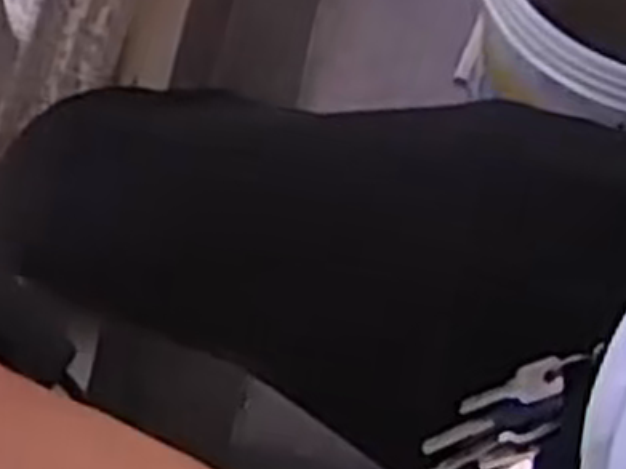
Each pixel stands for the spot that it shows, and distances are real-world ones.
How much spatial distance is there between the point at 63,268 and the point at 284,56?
510mm

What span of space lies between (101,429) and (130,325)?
332 mm

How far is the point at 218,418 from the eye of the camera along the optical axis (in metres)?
0.673

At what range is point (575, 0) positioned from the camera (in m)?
1.021

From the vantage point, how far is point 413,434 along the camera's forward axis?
2.153ft

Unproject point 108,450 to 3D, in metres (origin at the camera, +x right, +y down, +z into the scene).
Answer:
(-0.059, 0.062, 0.358)

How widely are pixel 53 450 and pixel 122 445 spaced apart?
0.022m

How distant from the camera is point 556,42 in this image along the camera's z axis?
2.663ft

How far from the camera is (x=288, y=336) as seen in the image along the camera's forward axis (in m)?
0.691

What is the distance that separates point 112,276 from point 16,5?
22.7cm

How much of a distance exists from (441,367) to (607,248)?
10.5 centimetres

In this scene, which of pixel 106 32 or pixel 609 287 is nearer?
pixel 609 287

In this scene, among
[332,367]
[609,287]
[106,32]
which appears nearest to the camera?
[609,287]

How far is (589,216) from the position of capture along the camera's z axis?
637 millimetres

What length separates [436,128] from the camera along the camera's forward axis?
68.5 centimetres

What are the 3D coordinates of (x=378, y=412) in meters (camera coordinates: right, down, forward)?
(0.035, 0.095, 0.667)

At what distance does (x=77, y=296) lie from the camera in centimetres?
69.6

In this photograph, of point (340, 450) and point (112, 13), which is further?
point (112, 13)

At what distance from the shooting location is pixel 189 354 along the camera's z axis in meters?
0.692

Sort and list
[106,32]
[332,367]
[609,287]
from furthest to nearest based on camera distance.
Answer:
1. [106,32]
2. [332,367]
3. [609,287]

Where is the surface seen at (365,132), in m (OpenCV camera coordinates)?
(0.029, -0.056, 0.696)

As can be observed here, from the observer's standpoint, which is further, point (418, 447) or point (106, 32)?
point (106, 32)

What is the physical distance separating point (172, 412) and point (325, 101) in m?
0.513
